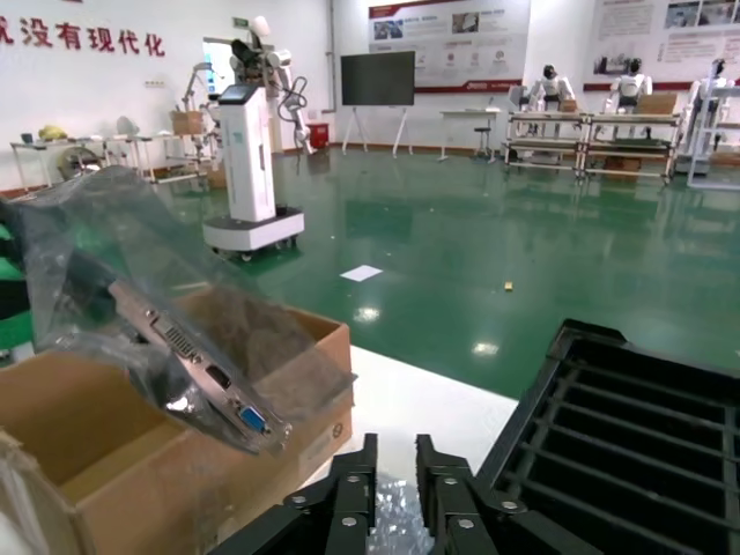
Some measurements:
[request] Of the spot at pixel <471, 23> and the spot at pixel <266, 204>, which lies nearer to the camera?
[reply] Looks like the spot at pixel <266, 204>.
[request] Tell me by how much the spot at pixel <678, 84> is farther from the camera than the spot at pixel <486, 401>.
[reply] Looks like 4.21 metres.
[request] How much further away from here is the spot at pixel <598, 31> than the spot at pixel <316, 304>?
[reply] Around 2.56 metres deeper.
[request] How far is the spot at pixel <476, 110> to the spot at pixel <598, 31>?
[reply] 1.55 metres or so.
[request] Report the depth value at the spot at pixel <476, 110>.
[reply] I'd say 5.84 metres.
